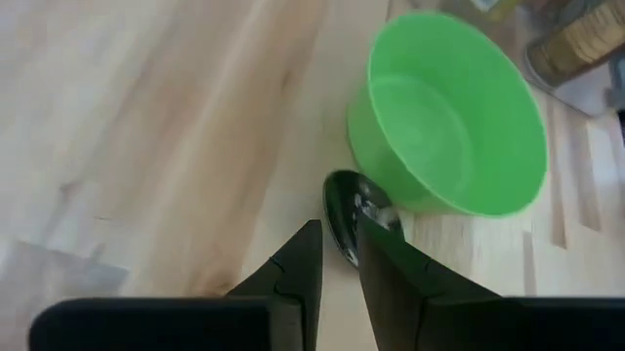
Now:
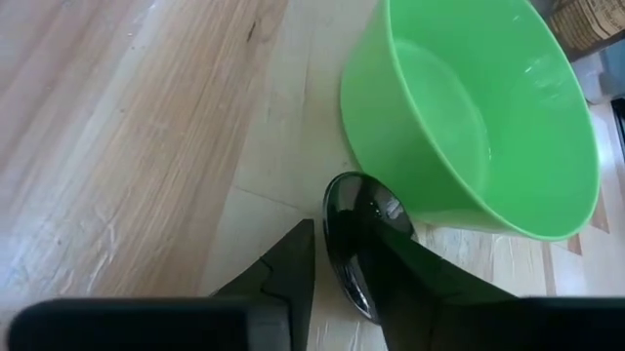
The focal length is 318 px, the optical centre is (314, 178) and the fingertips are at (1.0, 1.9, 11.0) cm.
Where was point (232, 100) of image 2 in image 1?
[273, 127]
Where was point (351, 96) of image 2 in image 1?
[352, 118]
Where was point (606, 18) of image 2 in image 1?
[588, 44]
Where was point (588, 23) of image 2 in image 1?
[574, 49]
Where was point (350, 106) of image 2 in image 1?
[353, 126]
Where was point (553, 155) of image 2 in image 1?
[517, 161]
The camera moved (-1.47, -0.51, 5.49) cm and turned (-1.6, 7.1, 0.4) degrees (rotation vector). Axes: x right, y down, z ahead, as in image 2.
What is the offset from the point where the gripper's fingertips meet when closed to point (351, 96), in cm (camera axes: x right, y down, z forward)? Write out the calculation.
Match in image 1: (352, 118)
Lens distortion: small
With the camera's turn undone = (352, 118) rotated by (1.6, -7.1, -0.4) degrees = (312, 109)
Parallax in x = 312 − 351 = -39 px
Pixels from centre = 312 − 314 = -2 px
Depth = (focal length × move right − pixels from centre × move ahead) / parallax = (318 × (-1.47) − (-2) × 5.49) / (-39) = (-467.46 − (-10.98)) / (-39) = -456.48 / (-39) = 11.7 cm
Right of the camera = (x − centre x) × depth / focal length = (351 − 314) × 11.7 / 318 = 1.4 cm
Down from the camera = (y − centre y) × depth / focal length = (96 − 178) × 11.7 / 318 = -3.0 cm
From the fingertips = (right, down, depth) − fingertips = (1.4, -3.0, 11.7) − (1.0, 1.9, 11.0) = (0.4, -4.9, 0.7) cm
Between the fingers? no
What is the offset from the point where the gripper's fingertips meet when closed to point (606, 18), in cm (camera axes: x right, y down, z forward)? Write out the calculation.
Match in image 1: (588, 44)
Lens distortion: small
With the camera's turn undone = (588, 44) rotated by (1.6, -7.1, -0.4) degrees = (527, 44)
Parallax in x = 527 − 606 = -79 px
Pixels from centre = 527 − 314 = 213 px
Depth = (focal length × move right − pixels from centre × move ahead) / parallax = (318 × (-1.47) − 213 × 5.49) / (-79) = (-467.46 − 1169.37) / (-79) = -1636.83 / (-79) = 20.7 cm
Right of the camera ≈ 19.3 cm
Down from the camera ≈ -10.6 cm
From the fingertips = (right, down, depth) − fingertips = (19.3, -10.6, 20.7) − (1.0, 1.9, 11.0) = (18.3, -12.5, 9.7) cm
Between the fingers? no
